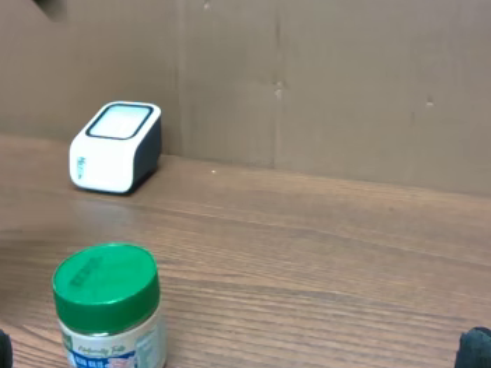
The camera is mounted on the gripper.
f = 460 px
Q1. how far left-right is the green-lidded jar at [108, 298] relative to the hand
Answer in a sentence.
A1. The side-to-side move that centers the gripper on the green-lidded jar at [108, 298] is 8.0 cm to the left.

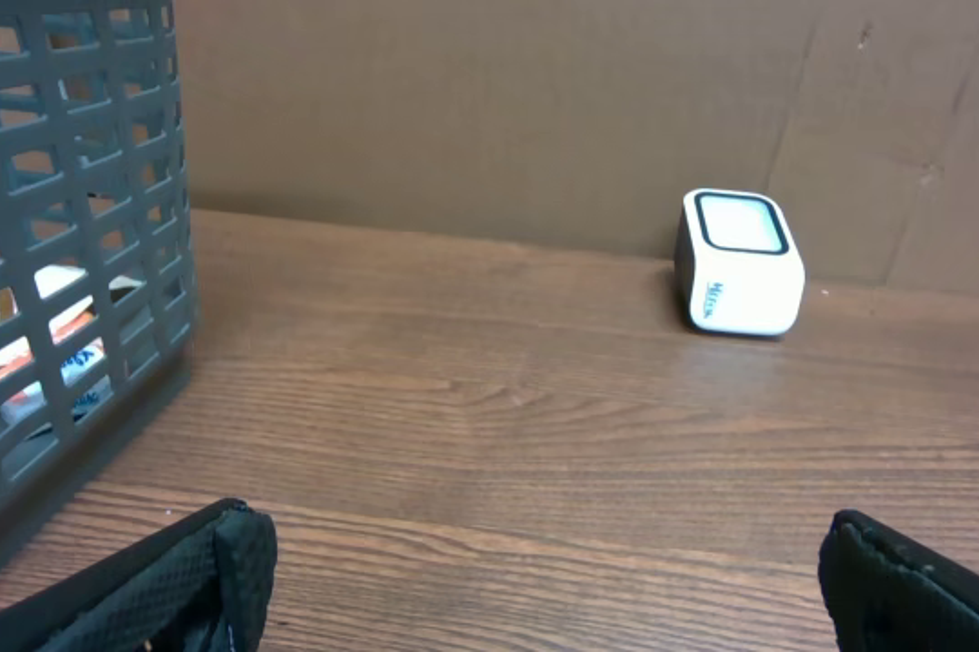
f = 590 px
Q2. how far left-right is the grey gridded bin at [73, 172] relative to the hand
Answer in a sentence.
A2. The side-to-side move that centers the gripper on the grey gridded bin at [73, 172] is 19.1 cm to the left.

